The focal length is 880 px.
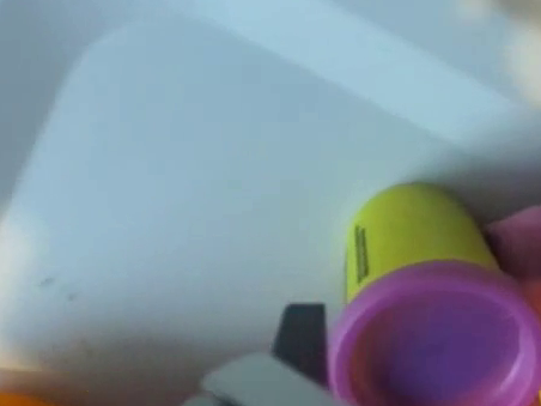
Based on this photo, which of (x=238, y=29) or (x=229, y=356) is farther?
(x=229, y=356)

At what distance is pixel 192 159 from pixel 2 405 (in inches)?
3.45

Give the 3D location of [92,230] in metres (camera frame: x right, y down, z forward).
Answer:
(-0.047, 0.008, 0.246)

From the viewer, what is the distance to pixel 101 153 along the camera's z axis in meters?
0.234

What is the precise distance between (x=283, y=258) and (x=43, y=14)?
0.089 m

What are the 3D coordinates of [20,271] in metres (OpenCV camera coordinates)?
(-0.067, 0.019, 0.251)

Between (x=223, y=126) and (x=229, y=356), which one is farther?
(x=229, y=356)

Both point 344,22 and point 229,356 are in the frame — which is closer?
point 344,22

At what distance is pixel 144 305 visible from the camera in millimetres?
258

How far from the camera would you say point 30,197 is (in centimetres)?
24.0

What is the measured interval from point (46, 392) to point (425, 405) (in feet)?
0.389

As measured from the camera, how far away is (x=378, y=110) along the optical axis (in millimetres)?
227

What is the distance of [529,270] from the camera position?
229 mm

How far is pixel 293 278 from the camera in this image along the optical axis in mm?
253

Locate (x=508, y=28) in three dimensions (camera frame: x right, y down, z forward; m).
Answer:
(0.058, -0.043, 0.209)

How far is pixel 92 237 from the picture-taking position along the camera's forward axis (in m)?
0.247

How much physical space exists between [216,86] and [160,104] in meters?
0.015

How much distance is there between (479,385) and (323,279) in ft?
0.197

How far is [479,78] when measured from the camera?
0.217 m

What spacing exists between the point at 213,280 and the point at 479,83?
93 millimetres

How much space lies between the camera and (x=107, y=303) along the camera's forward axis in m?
0.257
